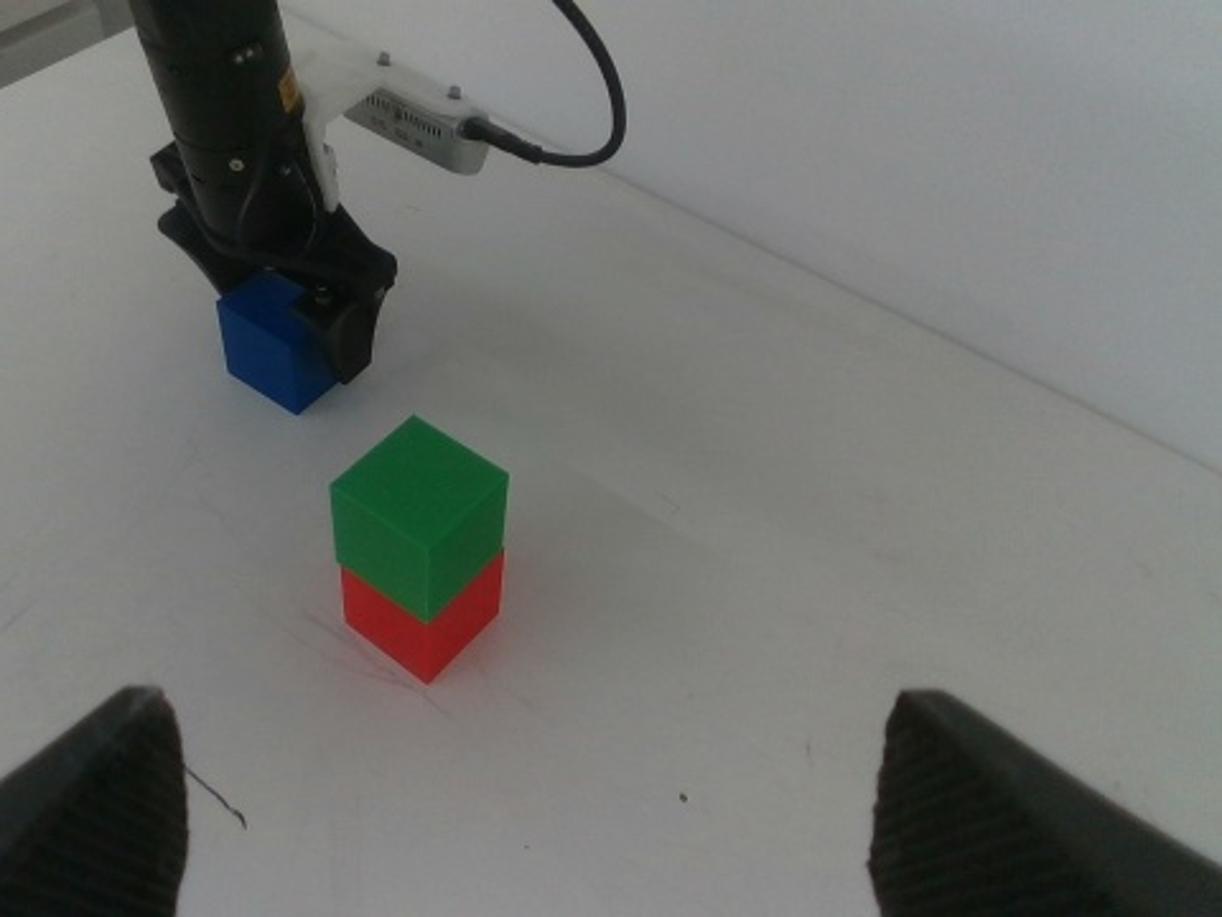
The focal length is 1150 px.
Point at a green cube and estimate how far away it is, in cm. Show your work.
Location: (416, 500)
Opposite edges: (369, 584), (465, 446)
Size in pixels = √((465 − 369)² + (584 − 446)²) = 168 px
Real size ≈ 7.0 cm
Depth = focal length × real size ÷ size in pixels = 1150 × 7.0 ÷ 168 = 47.9 cm
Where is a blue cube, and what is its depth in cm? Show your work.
Location: (268, 342)
Opposite edges: (249, 280), (293, 410)
Size in pixels = √((293 − 249)² + (410 − 280)²) = 137 px
Real size ≈ 7.0 cm
Depth = focal length × real size ÷ size in pixels = 1150 × 7.0 ÷ 137 = 58.8 cm
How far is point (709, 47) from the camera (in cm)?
67.5
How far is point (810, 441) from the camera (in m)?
0.618
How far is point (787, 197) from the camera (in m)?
0.699
